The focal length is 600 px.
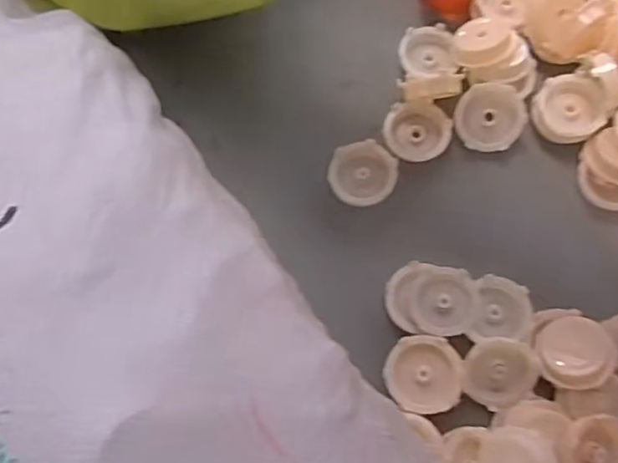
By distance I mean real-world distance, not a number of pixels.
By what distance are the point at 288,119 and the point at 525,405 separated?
33.7 centimetres

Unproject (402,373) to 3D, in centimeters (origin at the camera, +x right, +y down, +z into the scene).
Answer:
(7.3, 11.1, 46.6)

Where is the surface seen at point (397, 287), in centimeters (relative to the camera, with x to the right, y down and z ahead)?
(7.3, 4.6, 49.2)

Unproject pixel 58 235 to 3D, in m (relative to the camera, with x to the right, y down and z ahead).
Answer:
(-0.121, 0.002, 0.293)

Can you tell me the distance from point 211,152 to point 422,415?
12.38 inches

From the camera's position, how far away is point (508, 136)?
530mm

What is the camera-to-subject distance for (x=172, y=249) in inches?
12.57

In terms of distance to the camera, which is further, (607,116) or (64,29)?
(607,116)

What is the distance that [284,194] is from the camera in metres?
0.59

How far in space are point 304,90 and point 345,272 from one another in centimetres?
20.2

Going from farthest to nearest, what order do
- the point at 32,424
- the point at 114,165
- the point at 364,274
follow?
1. the point at 364,274
2. the point at 114,165
3. the point at 32,424

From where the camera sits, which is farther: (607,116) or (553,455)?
(607,116)

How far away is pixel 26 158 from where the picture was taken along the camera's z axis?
315 mm

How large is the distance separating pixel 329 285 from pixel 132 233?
21.5 centimetres

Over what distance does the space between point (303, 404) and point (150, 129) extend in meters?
0.19

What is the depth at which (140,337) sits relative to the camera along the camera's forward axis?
0.910 feet

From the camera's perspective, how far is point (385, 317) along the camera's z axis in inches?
19.37

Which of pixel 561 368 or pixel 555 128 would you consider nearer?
pixel 561 368

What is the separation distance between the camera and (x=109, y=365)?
263 millimetres

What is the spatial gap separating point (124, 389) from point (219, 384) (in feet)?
0.15

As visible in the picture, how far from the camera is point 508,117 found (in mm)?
531

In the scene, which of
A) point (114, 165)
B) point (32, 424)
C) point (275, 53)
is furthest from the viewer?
point (275, 53)

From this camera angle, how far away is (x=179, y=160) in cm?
38.4
